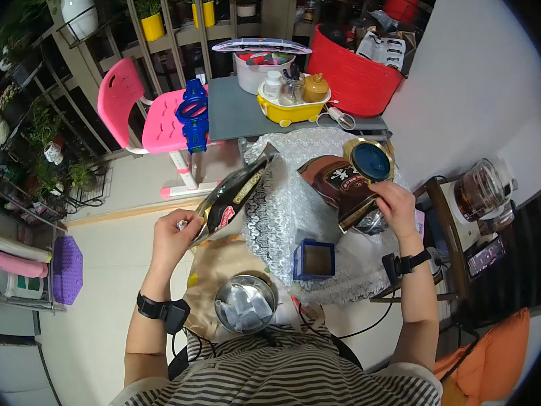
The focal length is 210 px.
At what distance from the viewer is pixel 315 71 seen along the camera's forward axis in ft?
2.21

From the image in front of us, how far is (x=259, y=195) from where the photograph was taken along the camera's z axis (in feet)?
1.87

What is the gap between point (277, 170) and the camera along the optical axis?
23.92 inches

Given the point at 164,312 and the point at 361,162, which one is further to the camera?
the point at 361,162

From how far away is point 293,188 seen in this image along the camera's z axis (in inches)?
23.35

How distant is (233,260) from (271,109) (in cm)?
48.5

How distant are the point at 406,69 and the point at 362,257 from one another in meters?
0.62

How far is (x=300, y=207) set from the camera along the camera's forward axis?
1.884 ft

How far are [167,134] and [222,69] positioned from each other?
4.417ft

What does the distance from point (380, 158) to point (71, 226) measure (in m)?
1.82

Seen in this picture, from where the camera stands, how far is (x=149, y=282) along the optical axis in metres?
0.28

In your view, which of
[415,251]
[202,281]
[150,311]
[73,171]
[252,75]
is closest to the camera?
[150,311]

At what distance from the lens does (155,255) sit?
0.969 ft

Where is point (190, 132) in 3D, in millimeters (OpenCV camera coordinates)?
(-278, -249, 671)

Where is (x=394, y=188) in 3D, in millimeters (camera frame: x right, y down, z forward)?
(246, -29, 360)

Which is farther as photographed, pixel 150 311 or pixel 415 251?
pixel 415 251

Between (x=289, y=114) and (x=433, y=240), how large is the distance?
86.2 cm

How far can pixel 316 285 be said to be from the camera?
1.573ft

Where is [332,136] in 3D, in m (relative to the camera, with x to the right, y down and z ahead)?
(0.218, -0.233, 0.688)

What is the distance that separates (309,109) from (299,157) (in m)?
0.18

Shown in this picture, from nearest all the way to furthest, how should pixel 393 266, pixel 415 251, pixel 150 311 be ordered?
pixel 150 311 → pixel 415 251 → pixel 393 266

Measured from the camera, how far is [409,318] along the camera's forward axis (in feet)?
0.96

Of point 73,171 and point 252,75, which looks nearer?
point 252,75
